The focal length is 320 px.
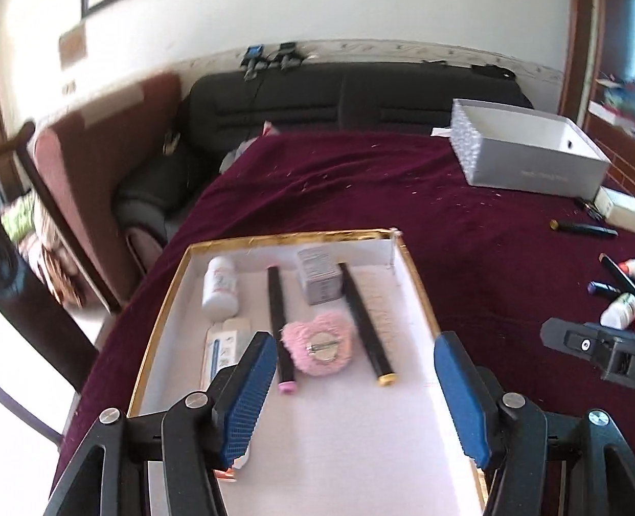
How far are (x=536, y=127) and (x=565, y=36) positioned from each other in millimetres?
1499

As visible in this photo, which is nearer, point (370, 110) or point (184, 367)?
point (184, 367)

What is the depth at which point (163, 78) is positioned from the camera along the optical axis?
134.7 centimetres

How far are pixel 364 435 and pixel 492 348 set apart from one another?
0.141m

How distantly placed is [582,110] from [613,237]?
134.2 cm

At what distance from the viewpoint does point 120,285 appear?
4.077ft

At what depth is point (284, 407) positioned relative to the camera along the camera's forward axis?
22.0cm

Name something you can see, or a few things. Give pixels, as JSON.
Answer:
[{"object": "tray", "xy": [422, 281]}]

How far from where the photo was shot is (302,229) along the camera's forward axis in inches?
15.77

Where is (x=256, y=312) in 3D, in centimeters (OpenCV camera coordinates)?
(-5.9, 5.2, 29.6)

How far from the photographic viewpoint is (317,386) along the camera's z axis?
23.3cm

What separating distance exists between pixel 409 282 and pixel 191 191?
120.0 centimetres

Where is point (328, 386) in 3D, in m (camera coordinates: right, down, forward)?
(0.007, 0.101, 0.233)

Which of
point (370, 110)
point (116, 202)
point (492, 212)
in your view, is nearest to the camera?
point (492, 212)

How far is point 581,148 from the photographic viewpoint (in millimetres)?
446

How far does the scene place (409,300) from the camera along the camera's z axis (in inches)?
10.90

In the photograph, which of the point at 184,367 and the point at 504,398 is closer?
the point at 504,398

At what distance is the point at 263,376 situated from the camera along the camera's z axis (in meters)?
0.101
